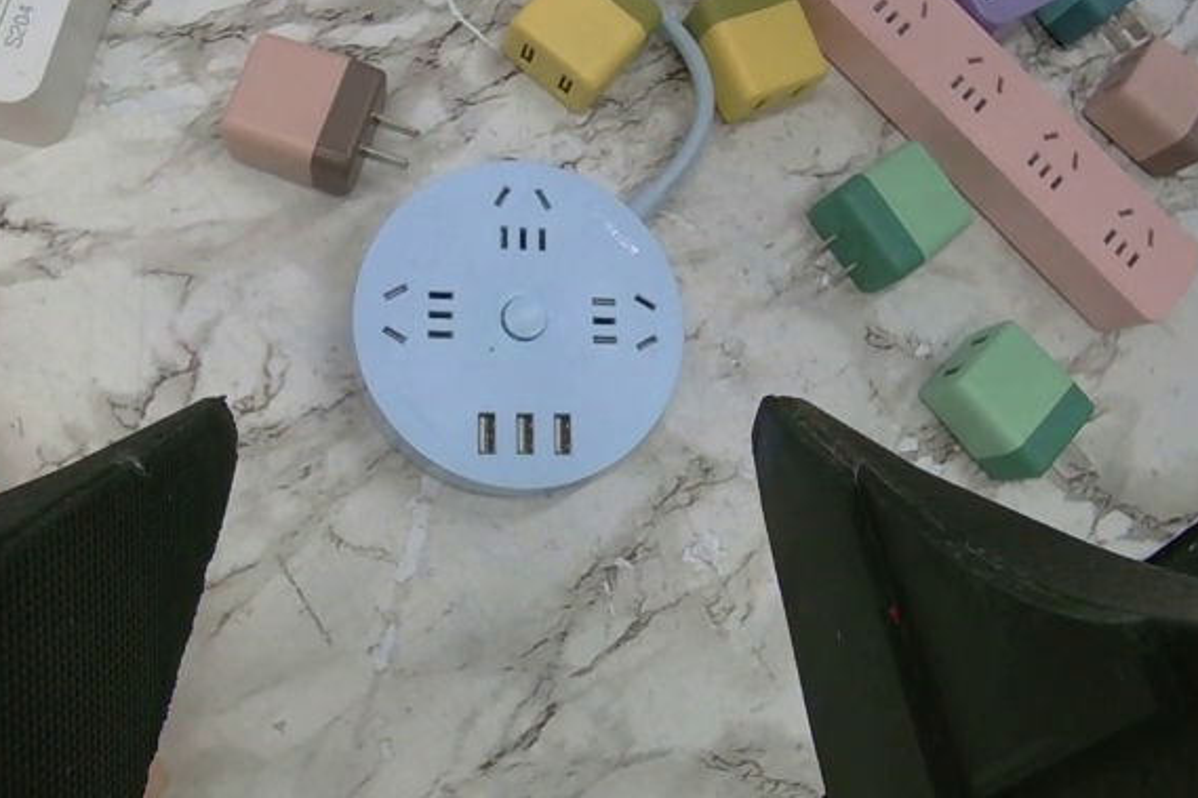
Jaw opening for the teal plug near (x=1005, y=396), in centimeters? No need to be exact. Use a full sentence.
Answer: A grasp on the teal plug near (x=1005, y=396) requires a jaw opening of about 5 centimeters.
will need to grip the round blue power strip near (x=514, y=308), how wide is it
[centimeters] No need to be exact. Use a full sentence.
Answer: To fit around the round blue power strip near (x=514, y=308), the fingers should spread 11 centimeters.
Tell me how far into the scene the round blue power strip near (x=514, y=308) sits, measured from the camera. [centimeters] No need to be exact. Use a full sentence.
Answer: In this image, the depth of the round blue power strip near (x=514, y=308) is roughly 29 centimeters.
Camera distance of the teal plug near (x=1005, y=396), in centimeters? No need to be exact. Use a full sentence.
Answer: Seen from the camera, the teal plug near (x=1005, y=396) lies at a depth of 32 centimeters.
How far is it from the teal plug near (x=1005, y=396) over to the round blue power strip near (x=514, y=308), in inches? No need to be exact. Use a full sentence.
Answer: The estimated distance from the round blue power strip near (x=514, y=308) to the teal plug near (x=1005, y=396) is 7 inches.
